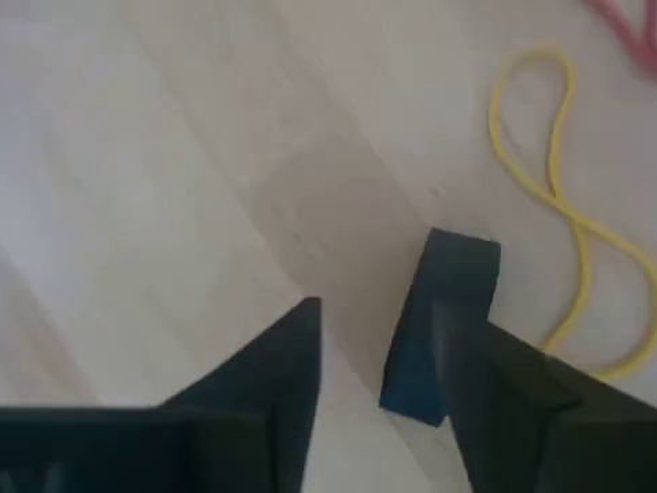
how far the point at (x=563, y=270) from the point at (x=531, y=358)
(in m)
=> It's about 0.068 meters.
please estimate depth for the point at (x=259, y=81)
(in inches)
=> Depth: 5.7 inches.
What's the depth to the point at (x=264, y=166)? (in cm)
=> The depth is 14.7 centimeters.
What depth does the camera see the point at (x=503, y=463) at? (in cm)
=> I'd say 7.3 centimeters.
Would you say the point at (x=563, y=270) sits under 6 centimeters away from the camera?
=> No
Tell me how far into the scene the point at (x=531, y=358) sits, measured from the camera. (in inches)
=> The camera is 2.9 inches from the point at (x=531, y=358).
